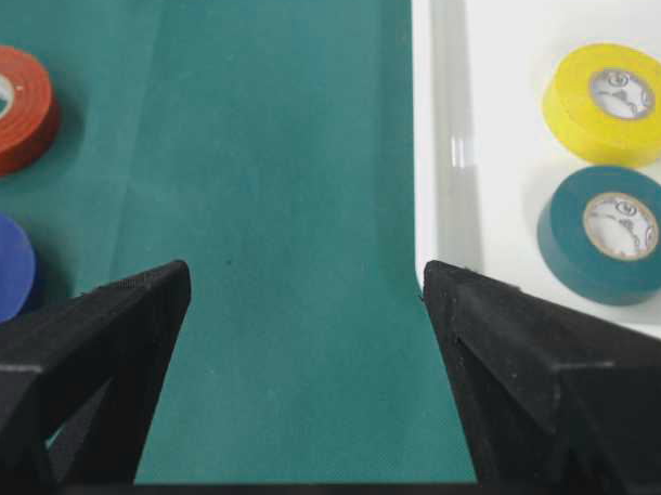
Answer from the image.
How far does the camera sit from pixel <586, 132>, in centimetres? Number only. 37.3
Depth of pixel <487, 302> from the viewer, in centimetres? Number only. 11.8
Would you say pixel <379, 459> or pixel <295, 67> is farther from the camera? pixel <295, 67>
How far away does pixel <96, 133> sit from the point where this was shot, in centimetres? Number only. 36.9
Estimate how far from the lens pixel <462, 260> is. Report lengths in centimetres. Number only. 35.0
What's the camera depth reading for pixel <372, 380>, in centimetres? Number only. 31.6
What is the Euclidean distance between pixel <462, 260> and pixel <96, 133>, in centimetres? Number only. 20.0
